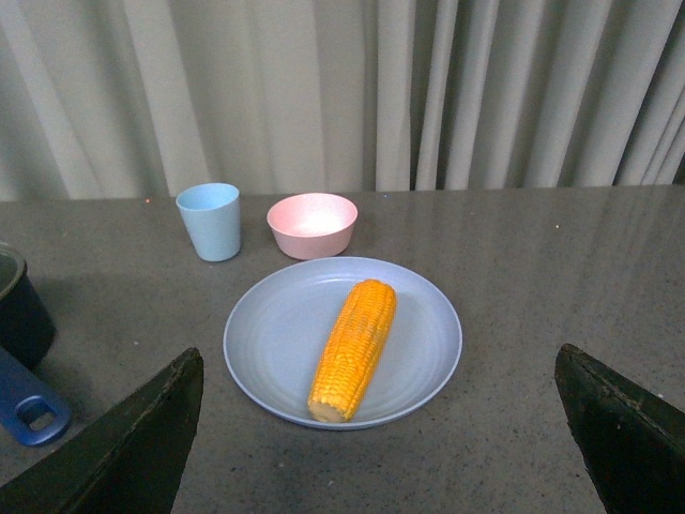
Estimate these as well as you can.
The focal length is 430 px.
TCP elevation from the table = 23 centimeters
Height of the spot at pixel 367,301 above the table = 5 centimeters
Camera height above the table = 30 centimeters
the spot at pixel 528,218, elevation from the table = 0 centimeters
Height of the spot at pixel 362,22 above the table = 25 centimeters
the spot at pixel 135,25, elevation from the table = 25 centimeters
